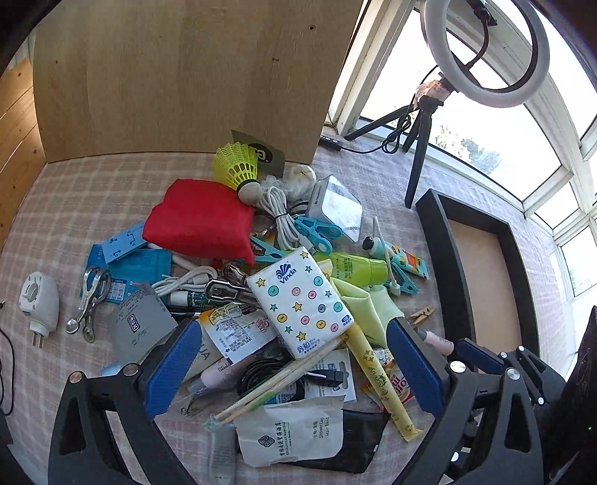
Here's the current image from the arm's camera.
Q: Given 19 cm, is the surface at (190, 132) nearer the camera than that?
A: no
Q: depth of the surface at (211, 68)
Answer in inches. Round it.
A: 8 in
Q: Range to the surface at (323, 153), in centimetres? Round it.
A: 36 cm
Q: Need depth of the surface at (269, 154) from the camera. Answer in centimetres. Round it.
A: 27 cm
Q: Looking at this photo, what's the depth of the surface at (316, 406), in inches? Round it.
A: 6 in
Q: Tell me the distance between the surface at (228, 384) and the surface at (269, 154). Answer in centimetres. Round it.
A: 26 cm
